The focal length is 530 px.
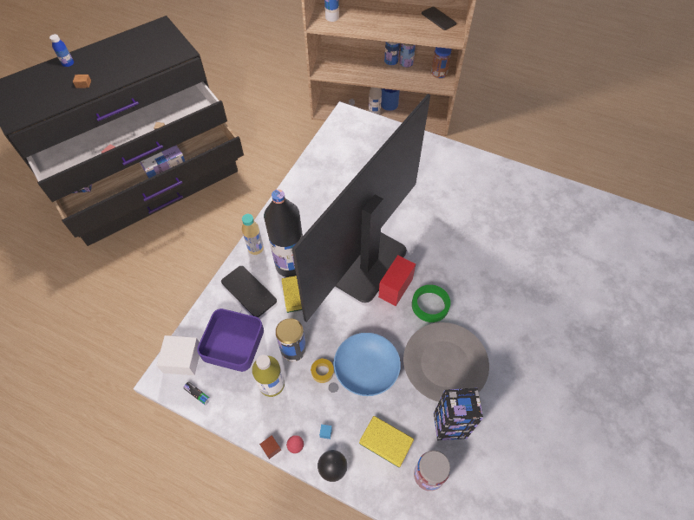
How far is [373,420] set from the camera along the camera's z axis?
4.058ft

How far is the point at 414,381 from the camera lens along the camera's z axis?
1292 millimetres

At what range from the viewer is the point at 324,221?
108.4 cm

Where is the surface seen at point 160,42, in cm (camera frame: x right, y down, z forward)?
(-74.4, -86.5, 211.1)

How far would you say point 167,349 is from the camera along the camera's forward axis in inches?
51.17

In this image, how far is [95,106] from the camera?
1.959 meters

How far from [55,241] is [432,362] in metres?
1.813

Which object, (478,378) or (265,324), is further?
(265,324)

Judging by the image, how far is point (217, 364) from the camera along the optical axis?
1.326 m

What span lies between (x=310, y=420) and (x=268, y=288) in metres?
0.382

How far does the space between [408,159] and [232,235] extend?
3.861ft

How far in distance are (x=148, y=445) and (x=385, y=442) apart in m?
1.041

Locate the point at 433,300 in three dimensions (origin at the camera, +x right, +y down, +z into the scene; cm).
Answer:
(23.3, 10.9, 143.0)

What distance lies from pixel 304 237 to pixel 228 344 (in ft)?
1.525

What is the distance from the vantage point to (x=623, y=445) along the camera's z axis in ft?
4.030

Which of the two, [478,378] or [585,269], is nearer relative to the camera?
[478,378]

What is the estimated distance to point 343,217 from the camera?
3.839 feet

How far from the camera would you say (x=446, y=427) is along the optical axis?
1.137 meters

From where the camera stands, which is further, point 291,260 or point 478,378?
point 291,260

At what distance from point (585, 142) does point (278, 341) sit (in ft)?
6.726

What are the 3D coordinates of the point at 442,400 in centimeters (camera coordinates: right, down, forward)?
(20.7, 30.4, 114.5)
